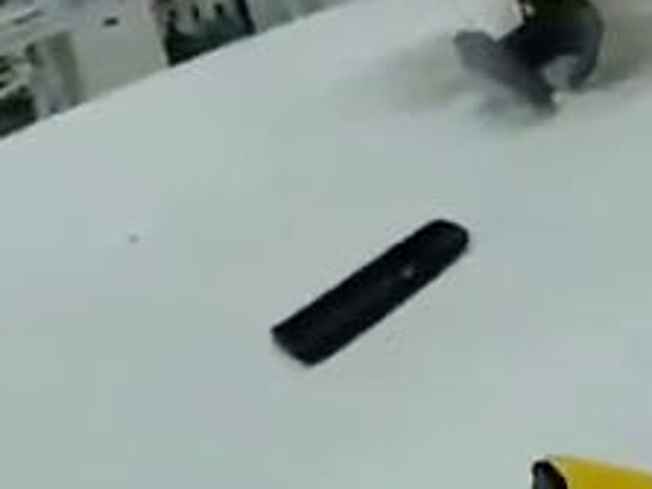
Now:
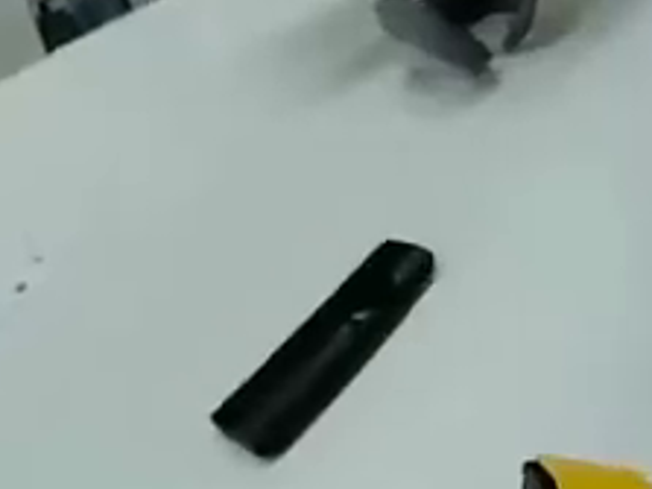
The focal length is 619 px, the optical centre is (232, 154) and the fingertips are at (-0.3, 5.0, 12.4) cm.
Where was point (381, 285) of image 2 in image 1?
[423, 251]
